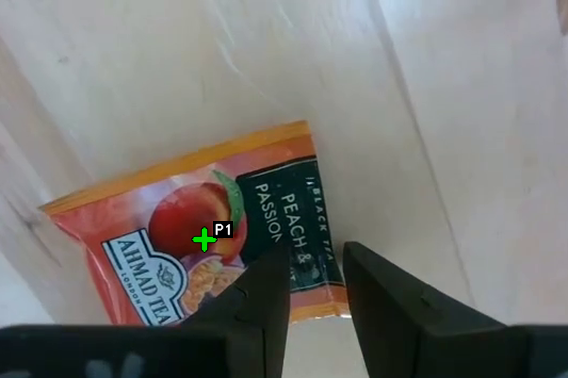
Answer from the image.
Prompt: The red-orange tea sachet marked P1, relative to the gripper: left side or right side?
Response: left

